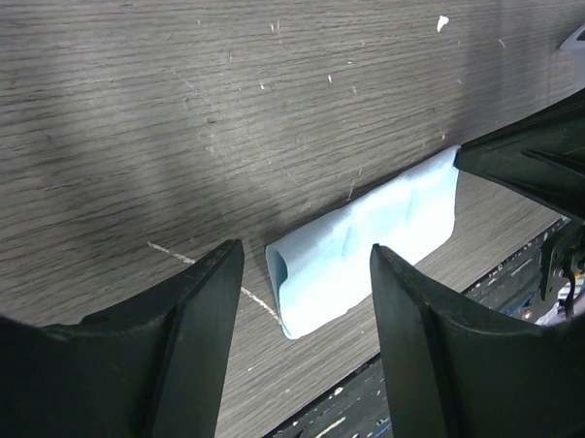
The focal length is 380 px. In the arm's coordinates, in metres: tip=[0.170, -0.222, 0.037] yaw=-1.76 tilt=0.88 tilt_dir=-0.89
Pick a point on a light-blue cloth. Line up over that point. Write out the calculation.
Light-blue cloth: at (317, 265)
Going straight down, the gripper lands at: (283, 239)
Error right in the image ~ 0.023 m
Error up in the image ~ -0.019 m
Image right, in the arm's axes = (cos(yaw), sin(yaw)) = (cos(-1.76), sin(-1.76)) = (-0.188, -0.982)
Image up, in the arm's axes = (-sin(yaw), cos(yaw)) = (0.982, -0.188)
Move = error right * image right + error up * image up = 0.023 * (-0.188, -0.982) + (-0.019) * (0.982, -0.188) = (-0.023, -0.019) m
Target = tip + move = (0.170, -0.222) + (-0.023, -0.019) = (0.147, -0.241) m
Length of the move = sqrt((-0.023)**2 + (-0.019)**2) = 0.030 m
Lined up before the move (within 0.02 m)? 0.030 >= 0.02, so no
